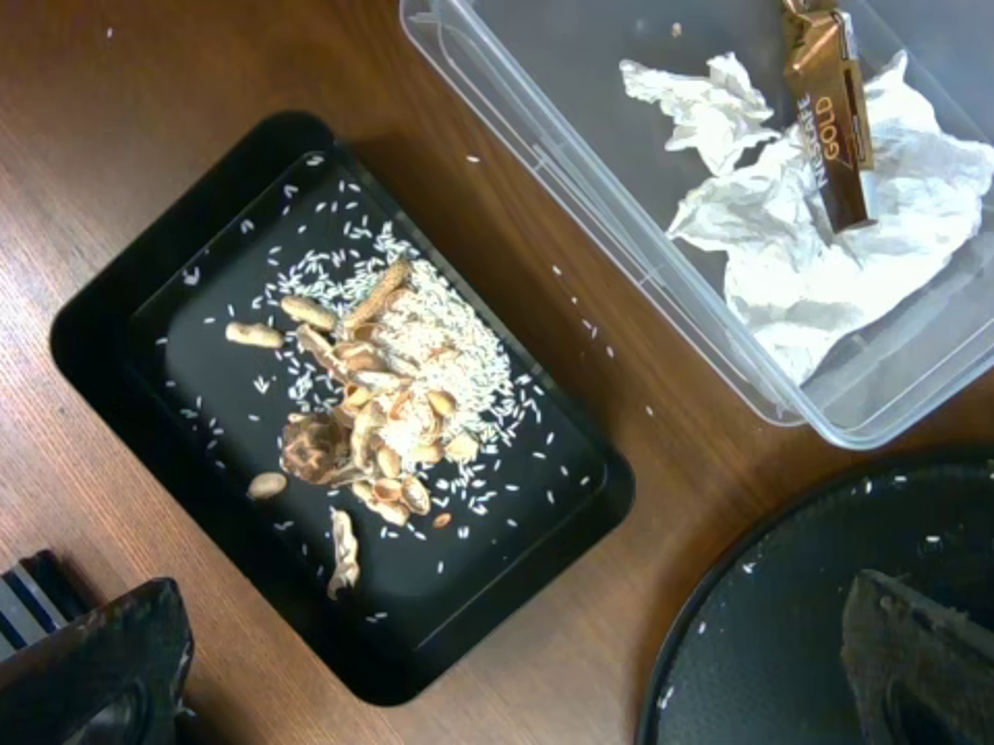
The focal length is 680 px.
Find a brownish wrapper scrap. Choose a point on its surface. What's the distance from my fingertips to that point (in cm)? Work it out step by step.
Where the fingertips would meet: pixel (515, 613), depth ≈ 9.5 cm
Brownish wrapper scrap: pixel (825, 81), depth ≈ 33.2 cm
Forward = object depth − fingertip depth = 33.2 − 9.5 = 23.7 cm
Right of the fingertips ≈ 15.2 cm
Down from the fingertips ≈ -18.0 cm
Straight-line distance = √(forward² + right² + down²) = √(23.7² + 15.2² + (-18.0)²) = 33.4 cm
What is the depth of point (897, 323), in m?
0.369
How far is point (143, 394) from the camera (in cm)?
37.2
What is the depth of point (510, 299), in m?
0.377
